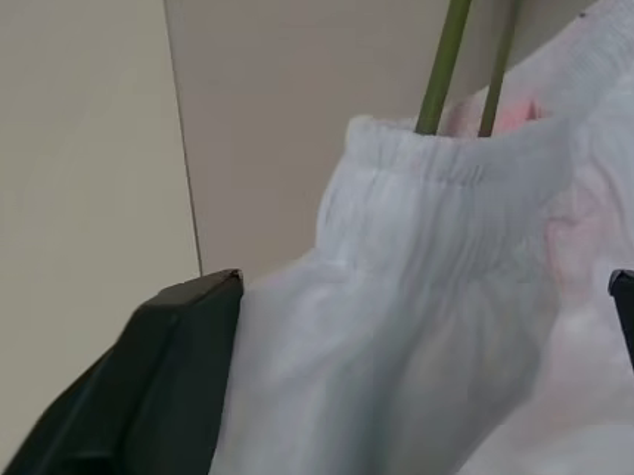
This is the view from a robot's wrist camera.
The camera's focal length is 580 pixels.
**Is the spot at (580, 232) farther from the camera than the spot at (84, 378), or is it the other way around?**
The spot at (580, 232).

**How far back from the lens is the spot at (622, 323)? Roughly is fine.**
0.10 m.

**I want to know how far the spot at (621, 145) is from the spot at (158, 406). Roughly is fine.**
0.24 m.

**how far away is the spot at (158, 406) from the camera in this shot
Roughly is fine.**
0.07 m.

**Quick one: depth of the spot at (211, 176)? Roughly is fine.**
0.35 m.

**How far are the spot at (211, 176) and the spot at (622, 323) from each other? Roughly is fine.**
0.28 m.

**How distant is the spot at (84, 378) from the spot at (622, 201)? Roughly is fine.**
0.23 m.

**the depth at the spot at (621, 145)? Roughly is fine.**
0.24 m.

